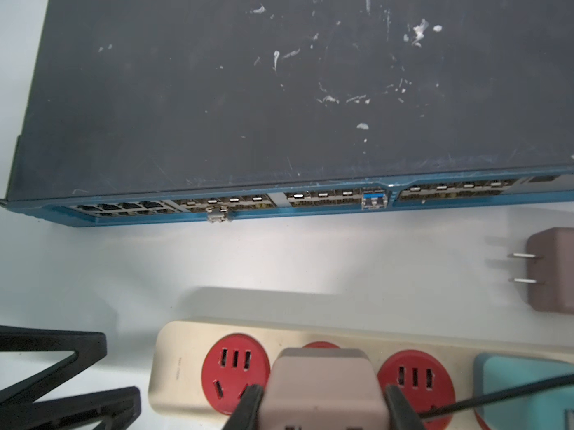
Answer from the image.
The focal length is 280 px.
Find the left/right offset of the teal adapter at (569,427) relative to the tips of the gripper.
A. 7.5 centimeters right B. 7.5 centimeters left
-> A
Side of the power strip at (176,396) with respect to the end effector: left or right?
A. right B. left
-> B
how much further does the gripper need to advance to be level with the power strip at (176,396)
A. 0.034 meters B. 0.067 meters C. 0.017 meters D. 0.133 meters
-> A
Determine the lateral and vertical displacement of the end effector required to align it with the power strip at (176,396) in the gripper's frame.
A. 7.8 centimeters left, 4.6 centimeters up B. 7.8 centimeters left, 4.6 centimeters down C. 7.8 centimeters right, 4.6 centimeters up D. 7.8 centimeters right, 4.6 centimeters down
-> B
